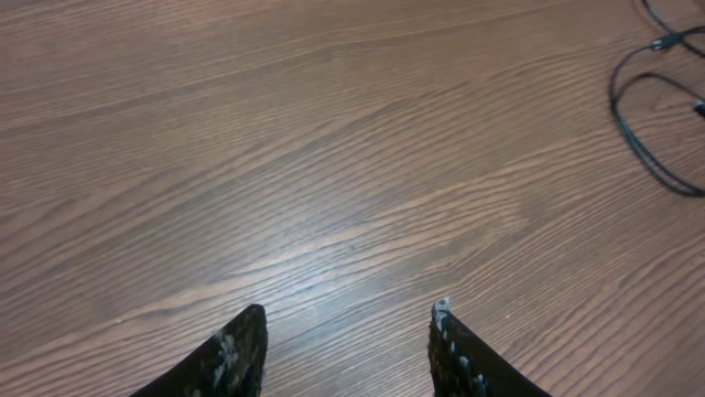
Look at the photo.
Would you say the spot at (446,319) or the spot at (140,31) is farther from the camera? Use a full sentence. -> Of the spot at (446,319) and the spot at (140,31), the more distant from the viewpoint is the spot at (140,31).
What's the camera depth reading for the spot at (618,142)? Use inches. Use a full sentence. -> In camera coordinates, the spot at (618,142) has a depth of 17.9 inches.
What's the camera depth reading for the spot at (590,276)? Use inches. Use a full sentence. -> Measured from the camera, the spot at (590,276) is 14.8 inches away.
farther from camera: the spot at (609,169) or the spot at (392,189)? Use a full sentence. -> In this photo, of the spot at (609,169) and the spot at (392,189), the more distant one is the spot at (609,169).
I'm wondering how far the spot at (618,142) is from the spot at (140,31). Use inches. Use a full sentence. -> The distance from the spot at (140,31) to the spot at (618,142) is 23.6 inches.
What's the camera depth reading for the spot at (105,272)? Use inches. Use a full sentence. -> The camera sees the spot at (105,272) at a depth of 12.0 inches.
How distant is the spot at (105,272) from the spot at (609,169)? Use inches. Use a full sentence. -> As the crow flies, the spot at (609,169) to the spot at (105,272) is 21.7 inches.
